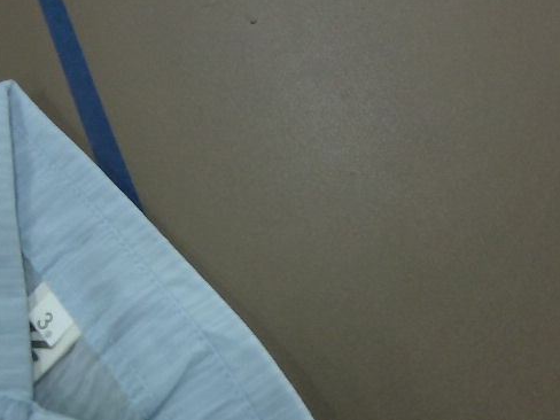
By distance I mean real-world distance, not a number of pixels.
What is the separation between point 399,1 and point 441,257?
0.355 ft

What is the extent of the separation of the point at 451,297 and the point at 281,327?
0.175 feet

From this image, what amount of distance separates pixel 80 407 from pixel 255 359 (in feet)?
0.19

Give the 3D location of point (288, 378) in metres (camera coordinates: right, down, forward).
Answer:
(0.003, 0.051, 0.161)

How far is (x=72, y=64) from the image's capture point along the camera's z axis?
0.22 meters

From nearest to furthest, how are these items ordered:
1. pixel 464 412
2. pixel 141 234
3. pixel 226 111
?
pixel 464 412
pixel 141 234
pixel 226 111

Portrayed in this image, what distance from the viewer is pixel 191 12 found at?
0.734 ft

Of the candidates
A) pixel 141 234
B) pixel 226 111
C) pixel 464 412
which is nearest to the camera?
pixel 464 412

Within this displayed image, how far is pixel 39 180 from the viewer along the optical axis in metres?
0.19

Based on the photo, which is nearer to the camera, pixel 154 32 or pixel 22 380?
pixel 22 380

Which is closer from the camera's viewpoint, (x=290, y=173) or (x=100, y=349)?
(x=100, y=349)

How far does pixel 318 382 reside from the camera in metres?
0.16

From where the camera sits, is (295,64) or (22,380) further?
(295,64)

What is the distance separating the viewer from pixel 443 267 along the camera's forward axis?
171 mm

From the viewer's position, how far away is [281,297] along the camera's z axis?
172 mm

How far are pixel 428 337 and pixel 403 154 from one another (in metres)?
0.07

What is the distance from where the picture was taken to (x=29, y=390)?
161 millimetres

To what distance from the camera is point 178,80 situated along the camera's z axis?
0.21 metres

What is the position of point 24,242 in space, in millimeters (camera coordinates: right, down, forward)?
(-90, 11, 182)

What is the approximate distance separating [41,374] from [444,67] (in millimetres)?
179

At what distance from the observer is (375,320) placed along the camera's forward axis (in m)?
0.17

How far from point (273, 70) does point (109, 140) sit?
0.07 m

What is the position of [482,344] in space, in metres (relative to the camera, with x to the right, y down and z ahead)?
(0.060, 0.040, 0.160)
